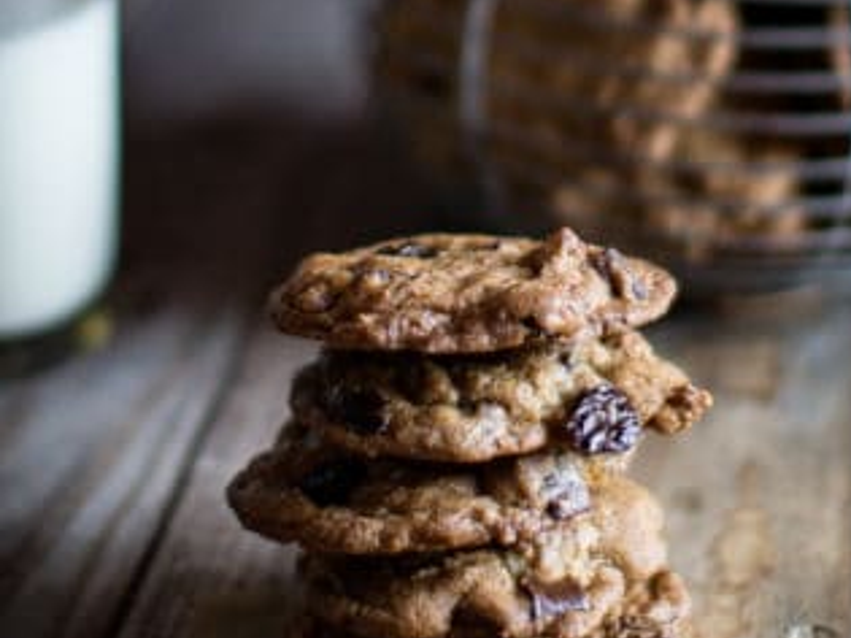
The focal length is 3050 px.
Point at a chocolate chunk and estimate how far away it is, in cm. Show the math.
Location: (603, 423)
Endpoints: (568, 425), (638, 420)
Apparent size = √((638 − 568)² + (425 − 420)²) = 70 px
Actual size ≈ 1.3 cm
Depth = focal length × actual size ÷ apparent size = 3050 × 1.3 ÷ 70 = 56.6 cm
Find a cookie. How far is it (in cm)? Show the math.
Location: (498, 398)
Endpoints: (293, 409), (709, 398)
Apparent size = √((709 − 293)² + (409 − 398)²) = 416 px
Actual size ≈ 7.9 cm
Depth = focal length × actual size ÷ apparent size = 3050 × 7.9 ÷ 416 = 57.9 cm
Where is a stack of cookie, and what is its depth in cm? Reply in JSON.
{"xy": [474, 479], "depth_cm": 57.8}
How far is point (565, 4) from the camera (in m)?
0.725
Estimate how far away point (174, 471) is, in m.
0.691
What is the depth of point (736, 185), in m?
0.717
